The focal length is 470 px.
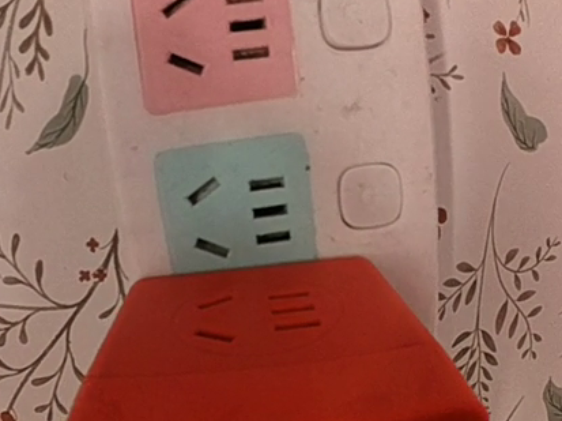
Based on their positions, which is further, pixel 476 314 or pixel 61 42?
pixel 476 314

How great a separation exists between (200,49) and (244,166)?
0.027 metres

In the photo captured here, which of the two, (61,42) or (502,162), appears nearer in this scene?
(61,42)

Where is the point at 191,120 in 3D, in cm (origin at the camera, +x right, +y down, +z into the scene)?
(-1.9, -1.9, 9.8)

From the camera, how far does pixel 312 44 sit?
98 millimetres

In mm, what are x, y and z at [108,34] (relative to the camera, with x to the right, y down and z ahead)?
(-37, -38, 91)

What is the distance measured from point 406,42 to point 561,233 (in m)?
0.104

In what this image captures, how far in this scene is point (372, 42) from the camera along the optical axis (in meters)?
0.099

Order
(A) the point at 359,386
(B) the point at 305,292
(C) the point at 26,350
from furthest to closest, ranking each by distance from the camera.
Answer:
(C) the point at 26,350
(B) the point at 305,292
(A) the point at 359,386

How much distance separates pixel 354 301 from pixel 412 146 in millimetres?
42

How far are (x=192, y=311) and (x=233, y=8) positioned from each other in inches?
2.50

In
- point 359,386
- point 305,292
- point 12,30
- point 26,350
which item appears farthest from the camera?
point 26,350

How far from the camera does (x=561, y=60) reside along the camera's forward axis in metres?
0.138

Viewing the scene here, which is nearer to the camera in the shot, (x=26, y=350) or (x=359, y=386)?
(x=359, y=386)

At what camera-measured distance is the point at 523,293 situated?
156 mm

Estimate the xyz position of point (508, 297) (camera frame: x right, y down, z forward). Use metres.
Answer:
(0.084, 0.032, 0.155)

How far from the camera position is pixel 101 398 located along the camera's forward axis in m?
0.059

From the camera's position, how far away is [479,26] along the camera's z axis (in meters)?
0.132

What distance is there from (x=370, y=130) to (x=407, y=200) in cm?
2.0

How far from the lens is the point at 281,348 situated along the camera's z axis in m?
0.071

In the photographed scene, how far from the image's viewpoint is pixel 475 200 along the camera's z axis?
14.5 cm

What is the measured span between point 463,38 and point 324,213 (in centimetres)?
7.7

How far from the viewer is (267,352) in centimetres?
7.0
